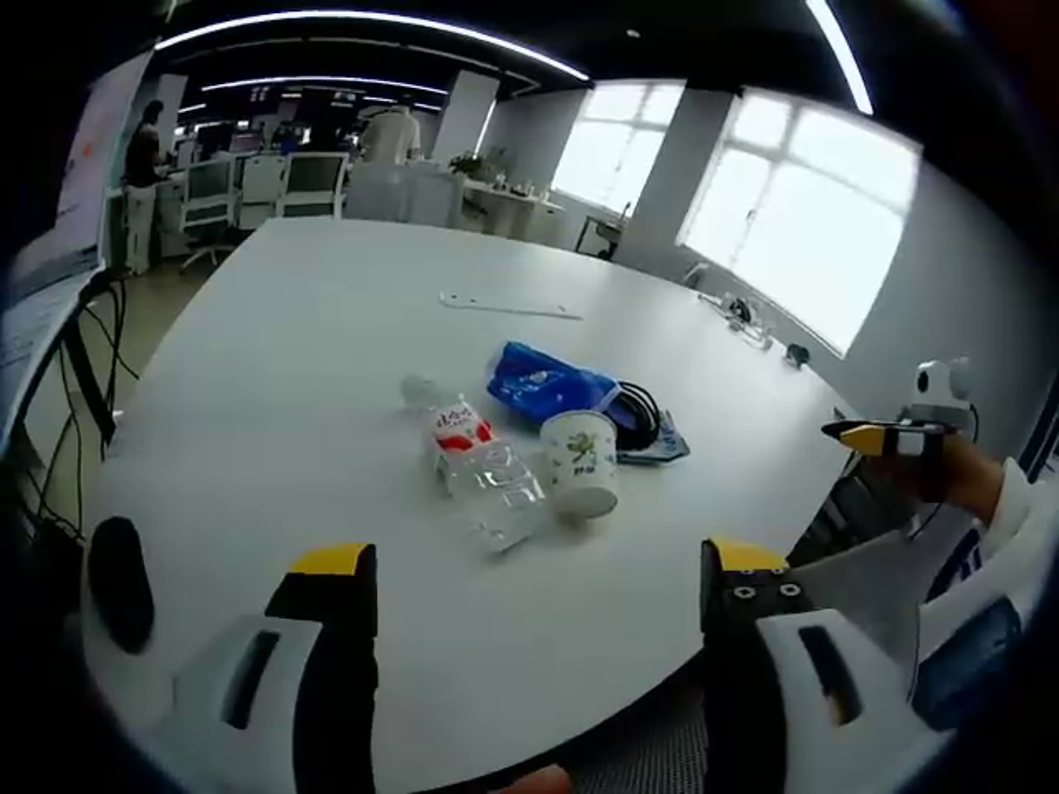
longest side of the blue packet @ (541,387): 0.122 metres.
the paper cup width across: 0.058 metres.
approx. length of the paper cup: 0.095 metres.
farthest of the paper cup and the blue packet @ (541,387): The blue packet.
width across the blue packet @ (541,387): 0.072 metres.
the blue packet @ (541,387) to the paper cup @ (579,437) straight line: 0.091 metres.
